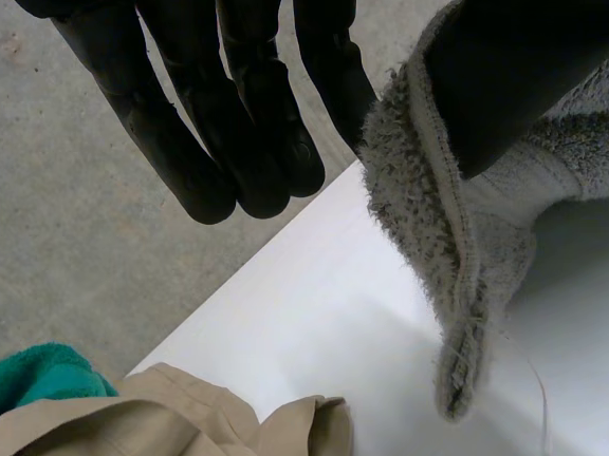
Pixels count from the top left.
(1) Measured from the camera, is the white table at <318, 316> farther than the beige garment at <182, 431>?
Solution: Yep
